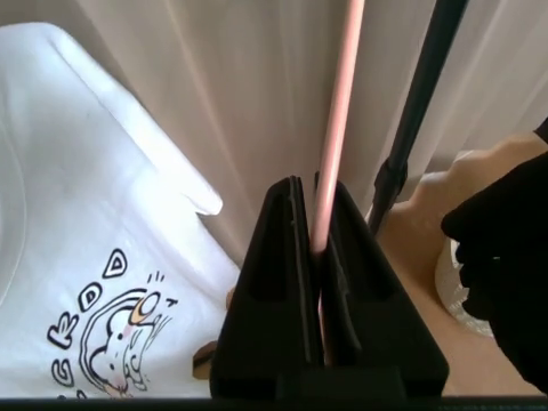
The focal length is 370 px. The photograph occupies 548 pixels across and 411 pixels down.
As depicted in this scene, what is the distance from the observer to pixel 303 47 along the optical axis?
1.502 ft

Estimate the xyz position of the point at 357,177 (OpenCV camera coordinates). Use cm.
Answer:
(21.8, -7.3, 95.1)

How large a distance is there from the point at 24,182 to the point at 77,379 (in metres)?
0.20

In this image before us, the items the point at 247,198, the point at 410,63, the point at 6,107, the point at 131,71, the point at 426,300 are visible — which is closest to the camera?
the point at 6,107

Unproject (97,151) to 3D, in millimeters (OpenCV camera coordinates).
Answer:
(-160, -50, 340)

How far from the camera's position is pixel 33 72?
27.4 cm

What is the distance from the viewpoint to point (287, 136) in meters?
0.62

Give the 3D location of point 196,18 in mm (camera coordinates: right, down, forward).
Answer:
(-88, -215, 427)

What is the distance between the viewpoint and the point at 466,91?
2.912ft

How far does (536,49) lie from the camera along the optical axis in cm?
85.7

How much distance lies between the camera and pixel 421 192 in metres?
1.31

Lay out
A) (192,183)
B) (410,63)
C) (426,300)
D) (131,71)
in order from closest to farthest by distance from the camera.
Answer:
1. (131,71)
2. (192,183)
3. (410,63)
4. (426,300)

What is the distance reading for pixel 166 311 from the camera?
1.752 feet

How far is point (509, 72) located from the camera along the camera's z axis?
900 millimetres

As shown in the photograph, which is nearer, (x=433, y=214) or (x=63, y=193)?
(x=63, y=193)

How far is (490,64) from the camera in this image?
821 mm

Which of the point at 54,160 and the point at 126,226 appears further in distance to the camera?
the point at 126,226

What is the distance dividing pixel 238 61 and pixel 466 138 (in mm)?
943

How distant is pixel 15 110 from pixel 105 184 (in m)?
0.11

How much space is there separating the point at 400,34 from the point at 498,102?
25.22 inches

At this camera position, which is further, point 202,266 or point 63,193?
point 202,266

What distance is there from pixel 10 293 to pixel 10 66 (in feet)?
0.53

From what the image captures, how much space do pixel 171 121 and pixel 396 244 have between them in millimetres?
948
